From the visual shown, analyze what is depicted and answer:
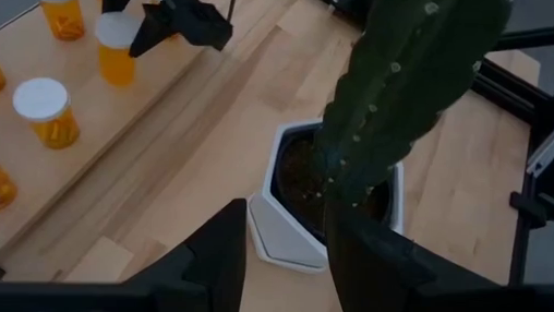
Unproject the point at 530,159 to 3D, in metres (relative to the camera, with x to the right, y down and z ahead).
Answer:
(0.426, 0.006, 0.612)

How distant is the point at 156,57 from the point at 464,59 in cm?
37.3

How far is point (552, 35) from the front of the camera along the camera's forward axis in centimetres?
53.6

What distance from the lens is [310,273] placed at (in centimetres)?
41.2

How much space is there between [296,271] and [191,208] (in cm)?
14.3

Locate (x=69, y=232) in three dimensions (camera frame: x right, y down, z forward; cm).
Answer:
(-22.2, 8.2, 36.4)

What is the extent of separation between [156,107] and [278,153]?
220 millimetres

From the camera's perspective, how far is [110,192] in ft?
1.30

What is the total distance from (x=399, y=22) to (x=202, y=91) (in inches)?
13.95

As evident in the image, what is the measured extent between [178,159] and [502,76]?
23.87 inches

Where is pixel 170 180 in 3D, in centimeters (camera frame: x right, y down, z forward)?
(-12.9, 3.0, 42.2)

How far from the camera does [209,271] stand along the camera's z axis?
62 millimetres

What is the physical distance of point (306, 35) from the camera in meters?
0.60

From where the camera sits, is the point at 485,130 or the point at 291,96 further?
the point at 485,130

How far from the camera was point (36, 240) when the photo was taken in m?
0.35

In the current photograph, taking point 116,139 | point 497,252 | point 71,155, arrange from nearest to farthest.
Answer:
1. point 71,155
2. point 116,139
3. point 497,252

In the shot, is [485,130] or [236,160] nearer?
[236,160]

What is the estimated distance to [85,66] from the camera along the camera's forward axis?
41.1 centimetres

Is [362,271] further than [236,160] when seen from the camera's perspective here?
No

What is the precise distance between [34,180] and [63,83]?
122mm

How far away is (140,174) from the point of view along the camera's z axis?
1.361ft

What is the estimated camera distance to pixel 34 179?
0.34 m

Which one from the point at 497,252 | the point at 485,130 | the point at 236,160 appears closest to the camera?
the point at 236,160
